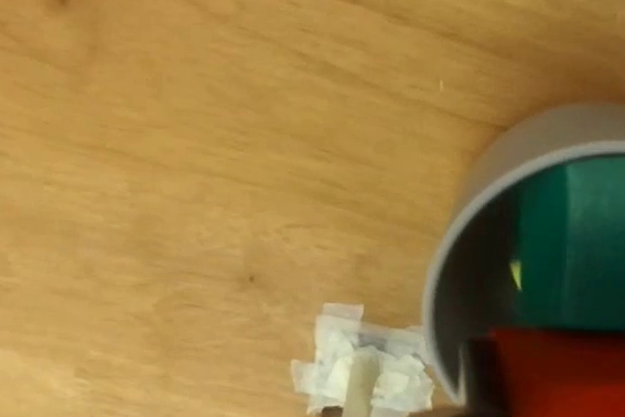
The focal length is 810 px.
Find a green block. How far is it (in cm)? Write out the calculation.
Pixel: (604, 206)
Endpoints: (601, 330), (606, 157)
Span in pixels = √((606 - 601)² + (330 - 157)²) = 173 px
Physical span ≈ 3.6 cm
Distance = focal length · physical span / span in pixels = 810 · 3.6 / 173 = 16.9 cm
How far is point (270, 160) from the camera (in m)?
0.24
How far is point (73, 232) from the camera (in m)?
0.25
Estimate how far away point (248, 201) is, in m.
0.24
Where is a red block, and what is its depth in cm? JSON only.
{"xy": [580, 381], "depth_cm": 15.6}
